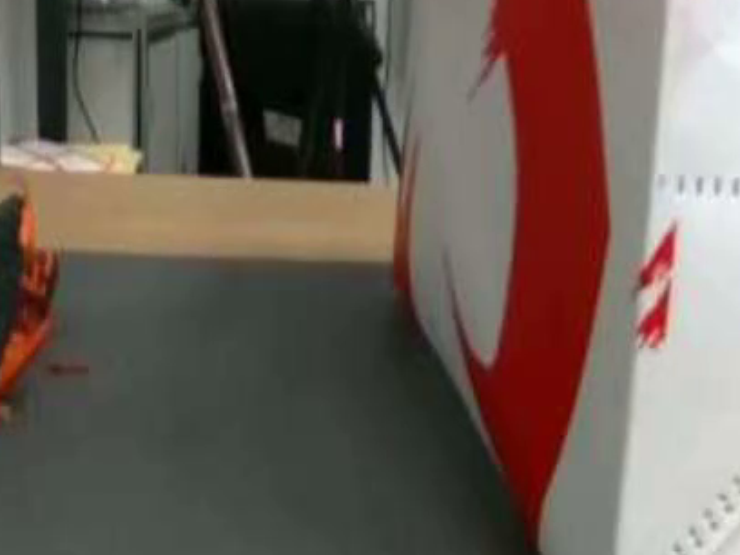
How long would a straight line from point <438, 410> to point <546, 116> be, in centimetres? The 3D distance between point <438, 410> and point <546, 116> comes to 13.6 cm.
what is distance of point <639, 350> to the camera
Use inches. Seen from the camera, point <639, 350> lies at a depth of 8.3 in.
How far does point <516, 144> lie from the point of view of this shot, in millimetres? The distance between the lens and point <516, 144> is 272 mm.
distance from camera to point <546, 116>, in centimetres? The camera is separated from point <546, 116> by 25.1 cm.
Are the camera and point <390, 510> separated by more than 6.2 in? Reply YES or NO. YES
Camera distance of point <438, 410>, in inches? The depth of point <438, 410> is 14.3 in.
